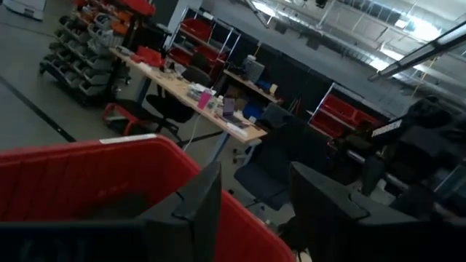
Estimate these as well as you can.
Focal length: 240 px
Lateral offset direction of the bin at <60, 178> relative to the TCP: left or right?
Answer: Left, judging by the image.
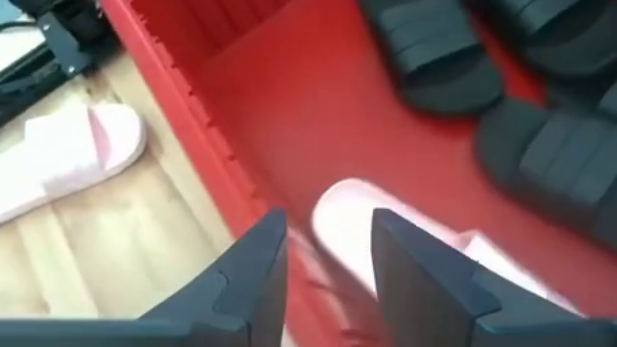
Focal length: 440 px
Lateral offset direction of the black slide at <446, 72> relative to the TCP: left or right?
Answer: Right, judging by the image.
